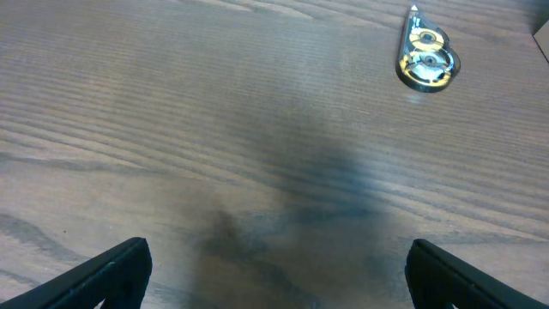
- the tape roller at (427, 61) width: 0.057 m
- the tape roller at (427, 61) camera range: 0.225 m
